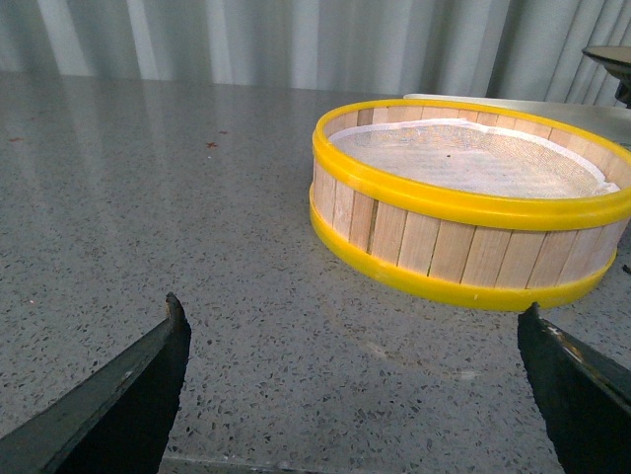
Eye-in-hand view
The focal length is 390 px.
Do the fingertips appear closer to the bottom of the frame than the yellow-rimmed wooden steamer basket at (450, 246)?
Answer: yes
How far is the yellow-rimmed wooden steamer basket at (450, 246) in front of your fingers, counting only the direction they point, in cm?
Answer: approximately 10 cm
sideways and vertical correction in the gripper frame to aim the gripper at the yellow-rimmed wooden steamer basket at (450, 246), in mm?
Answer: 63 mm to the right, 37 mm down
